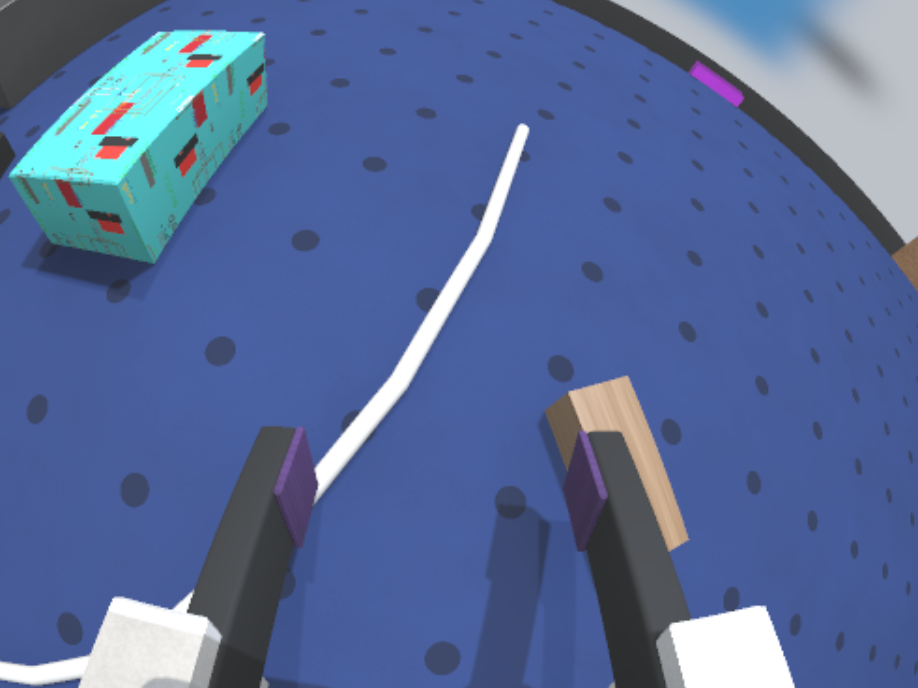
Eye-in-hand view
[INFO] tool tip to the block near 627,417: 2.5 inches
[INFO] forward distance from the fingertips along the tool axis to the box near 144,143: 2.0 inches
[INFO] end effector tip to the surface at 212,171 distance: 5.8 inches
